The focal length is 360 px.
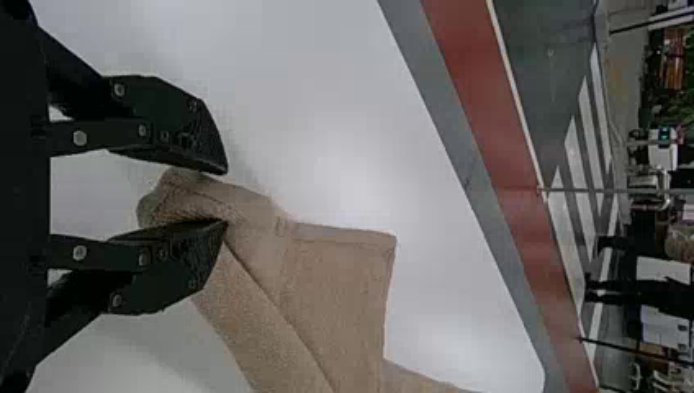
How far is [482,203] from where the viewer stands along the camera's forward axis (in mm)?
2506

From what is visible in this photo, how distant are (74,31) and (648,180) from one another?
29.294 ft

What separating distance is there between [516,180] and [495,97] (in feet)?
2.516

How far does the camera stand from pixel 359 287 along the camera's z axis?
387 millimetres

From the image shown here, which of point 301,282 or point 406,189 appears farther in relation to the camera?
point 406,189

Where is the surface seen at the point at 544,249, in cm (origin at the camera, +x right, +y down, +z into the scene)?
(200.1, 55.6, 358.1)

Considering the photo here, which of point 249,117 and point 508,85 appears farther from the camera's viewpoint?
point 508,85

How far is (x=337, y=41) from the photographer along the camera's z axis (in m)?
0.373

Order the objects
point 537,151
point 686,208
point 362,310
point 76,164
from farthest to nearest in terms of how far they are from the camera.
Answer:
point 686,208
point 537,151
point 362,310
point 76,164

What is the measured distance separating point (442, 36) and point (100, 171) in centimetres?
220.7

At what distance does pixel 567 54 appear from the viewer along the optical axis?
4.208m

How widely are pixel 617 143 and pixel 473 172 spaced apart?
20.057ft

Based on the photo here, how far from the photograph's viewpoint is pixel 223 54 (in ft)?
0.938

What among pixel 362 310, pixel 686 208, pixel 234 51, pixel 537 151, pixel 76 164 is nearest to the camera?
pixel 76 164

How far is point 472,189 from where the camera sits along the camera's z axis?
239.0cm

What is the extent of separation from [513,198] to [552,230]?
1.242 meters

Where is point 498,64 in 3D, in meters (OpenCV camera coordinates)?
(1.161, -1.002, 2.710)

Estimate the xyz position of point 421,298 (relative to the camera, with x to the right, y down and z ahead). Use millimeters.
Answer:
(104, 146, 497)

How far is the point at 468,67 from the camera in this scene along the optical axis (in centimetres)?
234.5

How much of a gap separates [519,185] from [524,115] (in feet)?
2.103

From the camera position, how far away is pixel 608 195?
20.356 ft

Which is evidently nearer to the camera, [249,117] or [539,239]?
[249,117]

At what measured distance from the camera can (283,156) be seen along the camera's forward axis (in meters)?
0.331
